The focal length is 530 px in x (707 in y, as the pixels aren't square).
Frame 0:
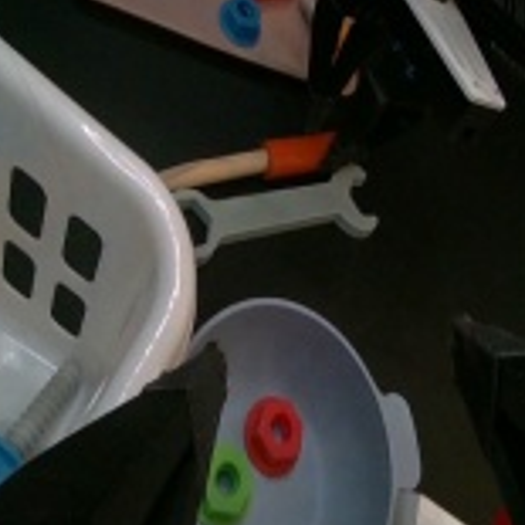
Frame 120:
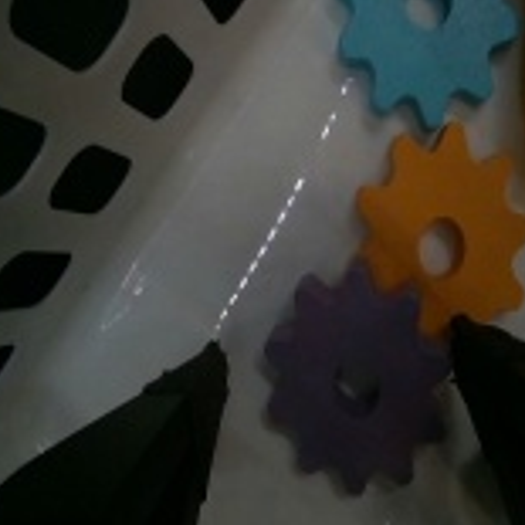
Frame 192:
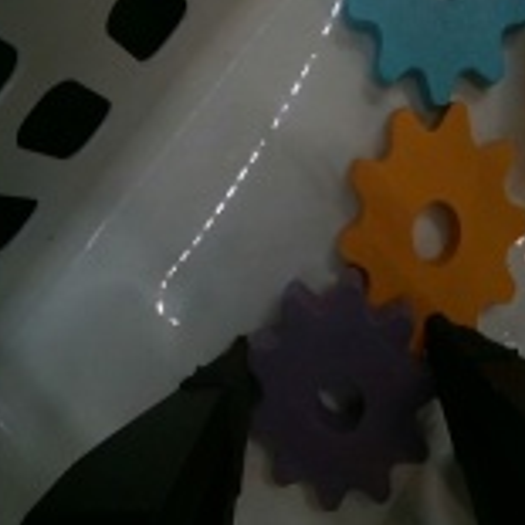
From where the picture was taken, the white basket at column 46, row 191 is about 13.4cm away.
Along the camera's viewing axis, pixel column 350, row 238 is 14.4cm out.
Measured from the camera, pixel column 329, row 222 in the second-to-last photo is 16.1cm away.
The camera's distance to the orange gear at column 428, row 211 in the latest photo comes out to 14.7cm.
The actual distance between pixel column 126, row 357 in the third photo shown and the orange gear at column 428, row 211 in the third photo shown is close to 9.3cm.
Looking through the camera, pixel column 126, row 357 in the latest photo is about 16.2cm away.
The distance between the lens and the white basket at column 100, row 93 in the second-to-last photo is 11.8cm.
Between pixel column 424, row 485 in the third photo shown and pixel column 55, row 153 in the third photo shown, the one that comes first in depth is pixel column 55, row 153 in the third photo shown.
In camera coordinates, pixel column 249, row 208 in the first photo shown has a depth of 34.3cm.
